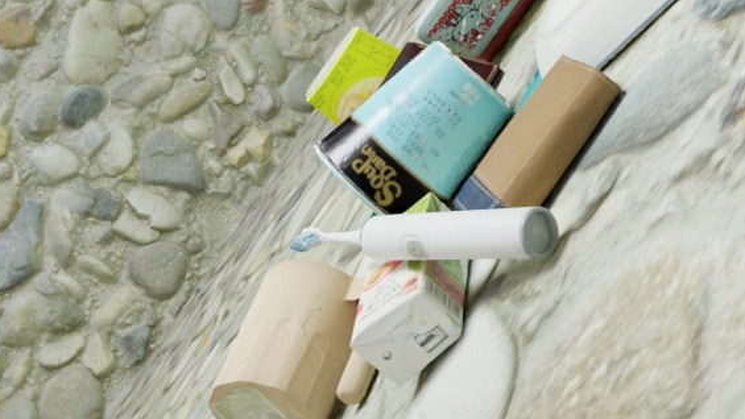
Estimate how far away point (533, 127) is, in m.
0.688
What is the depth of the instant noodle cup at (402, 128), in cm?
88.8
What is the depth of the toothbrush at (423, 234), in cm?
68.0
